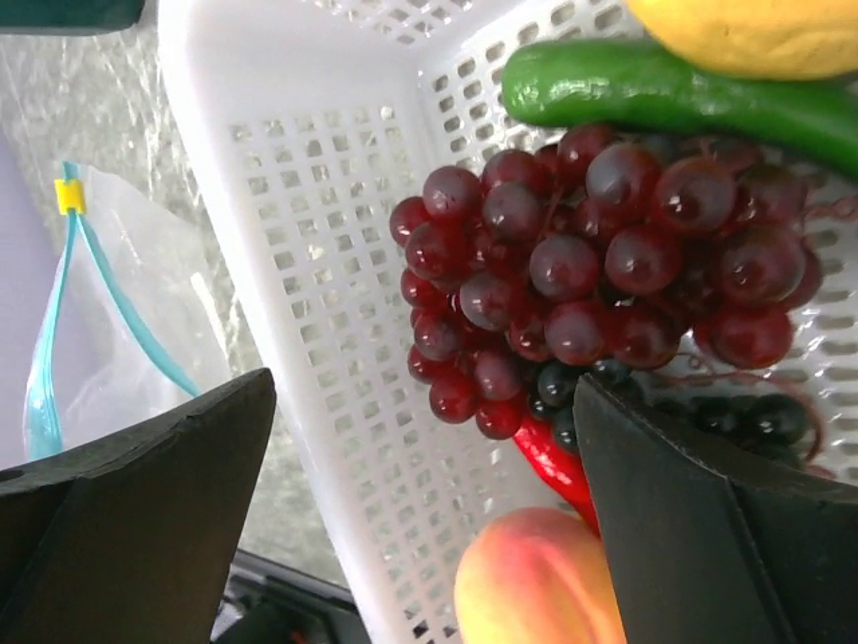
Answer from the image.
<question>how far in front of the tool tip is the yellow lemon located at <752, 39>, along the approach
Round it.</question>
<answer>4cm.</answer>
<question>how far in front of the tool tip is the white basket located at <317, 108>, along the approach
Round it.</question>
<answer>13cm.</answer>
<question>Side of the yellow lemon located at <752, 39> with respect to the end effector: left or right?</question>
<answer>Right.</answer>
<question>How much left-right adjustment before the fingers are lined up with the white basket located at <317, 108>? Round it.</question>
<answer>5cm to the left.</answer>
